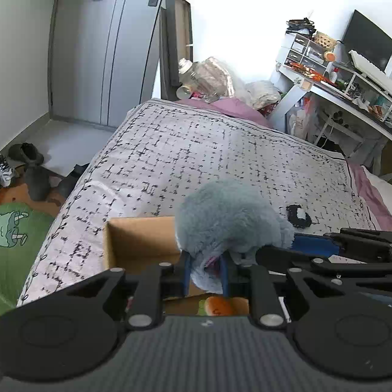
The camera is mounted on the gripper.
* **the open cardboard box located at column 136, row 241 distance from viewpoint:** 27.9cm
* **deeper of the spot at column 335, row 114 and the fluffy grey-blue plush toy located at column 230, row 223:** The spot at column 335, row 114
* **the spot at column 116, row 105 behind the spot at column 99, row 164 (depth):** 84.9cm
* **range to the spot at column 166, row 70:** 77.7cm
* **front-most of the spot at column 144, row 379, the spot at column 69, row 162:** The spot at column 144, row 379
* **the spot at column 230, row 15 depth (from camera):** 86.8cm
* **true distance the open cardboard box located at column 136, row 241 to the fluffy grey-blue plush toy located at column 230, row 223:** 17.4cm
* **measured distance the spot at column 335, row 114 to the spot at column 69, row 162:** 146.8cm
